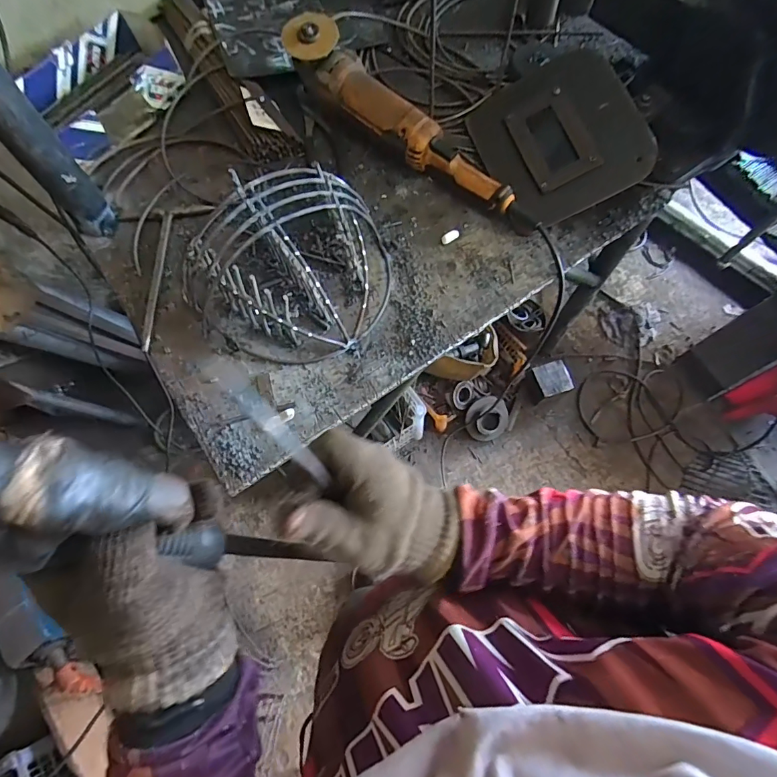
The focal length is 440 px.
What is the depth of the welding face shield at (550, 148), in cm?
57.9
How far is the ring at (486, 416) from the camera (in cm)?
133.0
